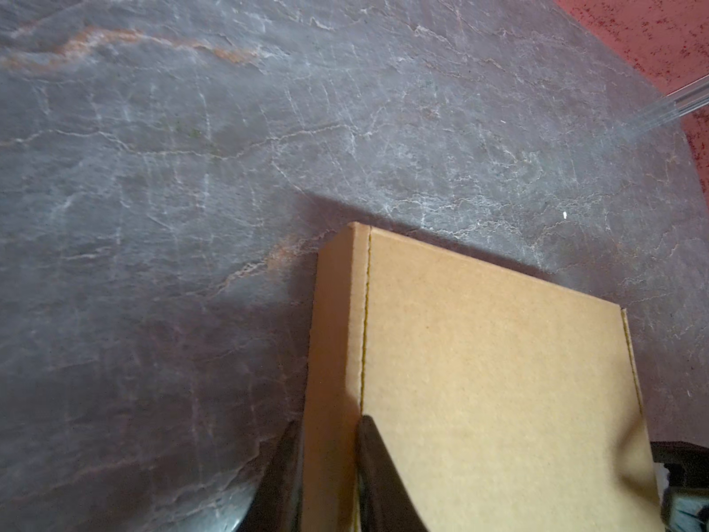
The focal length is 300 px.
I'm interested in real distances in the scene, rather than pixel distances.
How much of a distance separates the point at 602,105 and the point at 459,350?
1.436 feet

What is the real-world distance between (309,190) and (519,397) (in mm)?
133

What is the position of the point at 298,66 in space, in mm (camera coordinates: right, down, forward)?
(-32, -106, 167)

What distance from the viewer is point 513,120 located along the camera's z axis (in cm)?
27.8

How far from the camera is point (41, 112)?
0.101 metres

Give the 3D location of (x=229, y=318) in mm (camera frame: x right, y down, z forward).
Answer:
(-53, 20, 121)

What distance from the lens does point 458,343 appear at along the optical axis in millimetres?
130

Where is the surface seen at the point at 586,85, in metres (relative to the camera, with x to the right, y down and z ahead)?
(0.279, -0.205, 0.387)

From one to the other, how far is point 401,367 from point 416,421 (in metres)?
0.018

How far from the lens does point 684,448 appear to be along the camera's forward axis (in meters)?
0.214

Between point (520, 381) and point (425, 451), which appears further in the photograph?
point (520, 381)

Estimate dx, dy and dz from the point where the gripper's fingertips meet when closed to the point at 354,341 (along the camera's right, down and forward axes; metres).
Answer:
(0.008, -0.026, 0.011)

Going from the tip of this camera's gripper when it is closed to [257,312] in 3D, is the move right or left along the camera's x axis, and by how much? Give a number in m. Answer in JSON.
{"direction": "left", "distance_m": 0.034}

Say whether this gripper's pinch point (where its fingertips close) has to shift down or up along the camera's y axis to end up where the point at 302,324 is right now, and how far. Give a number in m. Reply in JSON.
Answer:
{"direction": "up", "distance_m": 0.025}

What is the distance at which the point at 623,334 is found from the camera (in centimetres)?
20.4

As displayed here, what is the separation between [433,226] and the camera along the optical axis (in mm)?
197

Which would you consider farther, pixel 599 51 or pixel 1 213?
pixel 599 51

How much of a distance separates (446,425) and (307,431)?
5.3cm

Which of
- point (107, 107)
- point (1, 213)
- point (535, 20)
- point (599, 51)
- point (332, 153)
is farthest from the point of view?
point (599, 51)

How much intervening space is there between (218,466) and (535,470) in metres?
0.131

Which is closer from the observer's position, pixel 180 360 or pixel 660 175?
pixel 180 360

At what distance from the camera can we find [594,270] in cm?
29.6

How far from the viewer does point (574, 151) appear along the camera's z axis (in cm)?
32.8

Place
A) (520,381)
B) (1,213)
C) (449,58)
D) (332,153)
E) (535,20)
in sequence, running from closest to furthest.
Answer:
(1,213), (520,381), (332,153), (449,58), (535,20)

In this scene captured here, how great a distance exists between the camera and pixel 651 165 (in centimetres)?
44.7

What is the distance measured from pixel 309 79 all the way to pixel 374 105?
44 mm

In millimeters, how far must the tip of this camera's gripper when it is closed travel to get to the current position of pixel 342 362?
22
